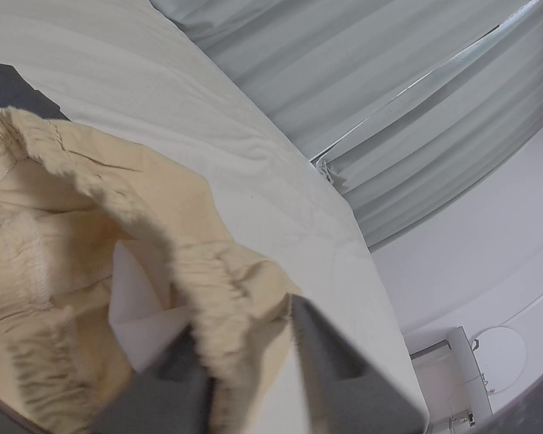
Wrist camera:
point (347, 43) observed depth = 823 mm
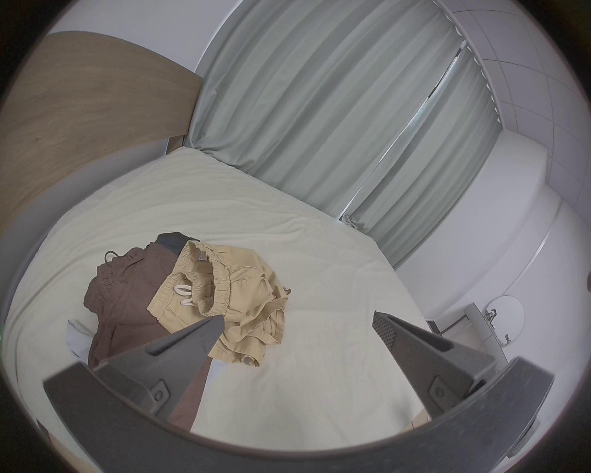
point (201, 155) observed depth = 895 mm
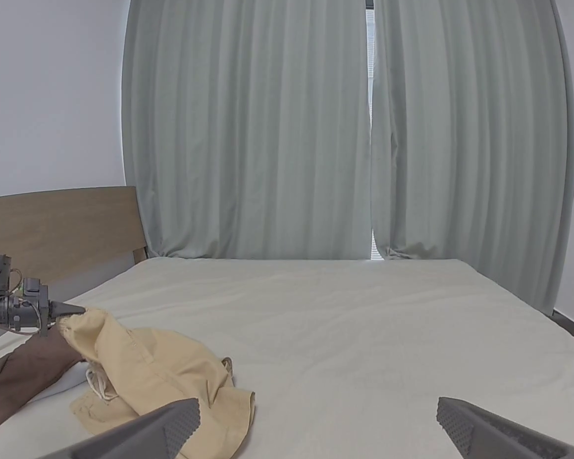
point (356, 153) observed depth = 1339 mm
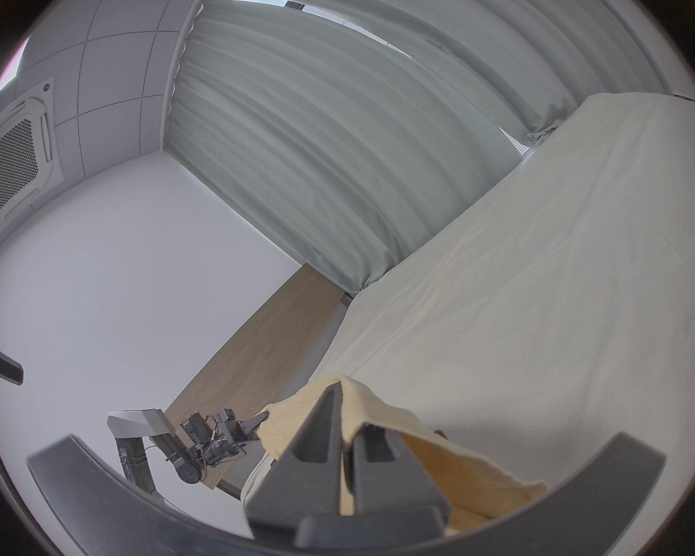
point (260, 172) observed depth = 1251 mm
